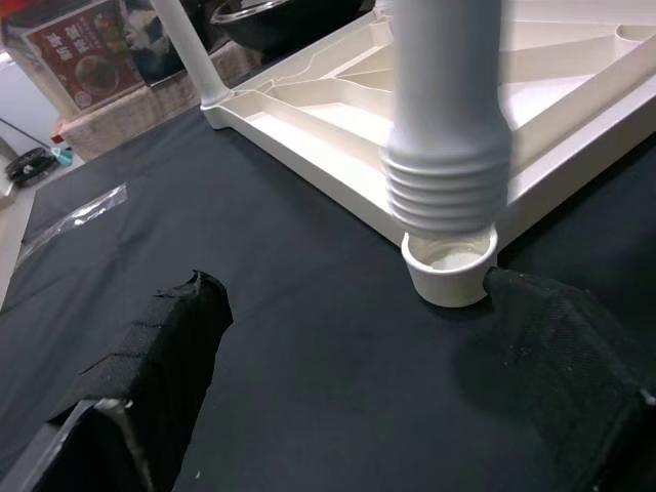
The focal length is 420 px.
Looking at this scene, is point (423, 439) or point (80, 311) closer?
point (423, 439)

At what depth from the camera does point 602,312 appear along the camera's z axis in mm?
74

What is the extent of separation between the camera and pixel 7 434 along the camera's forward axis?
31.4 cm

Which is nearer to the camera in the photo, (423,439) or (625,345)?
(625,345)

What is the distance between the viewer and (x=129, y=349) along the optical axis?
6.9 cm

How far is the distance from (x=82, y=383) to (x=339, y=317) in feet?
0.74

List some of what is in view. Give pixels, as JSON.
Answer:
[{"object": "open corner socket", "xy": [449, 269]}]

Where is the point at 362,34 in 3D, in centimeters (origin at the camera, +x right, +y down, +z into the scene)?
(4.3, -30.7, 59.8)

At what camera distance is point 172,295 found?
86mm

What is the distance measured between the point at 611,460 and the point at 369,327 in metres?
0.21

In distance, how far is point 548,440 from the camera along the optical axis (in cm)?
7.8

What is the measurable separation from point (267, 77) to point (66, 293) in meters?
0.39

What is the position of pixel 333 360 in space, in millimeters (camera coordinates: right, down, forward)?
(1, 71, 259)

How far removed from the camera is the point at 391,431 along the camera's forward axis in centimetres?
21.5

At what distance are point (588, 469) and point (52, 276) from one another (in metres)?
0.54

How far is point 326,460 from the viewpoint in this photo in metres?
0.22

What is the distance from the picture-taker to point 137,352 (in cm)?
6.8

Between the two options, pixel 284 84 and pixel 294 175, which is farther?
pixel 284 84
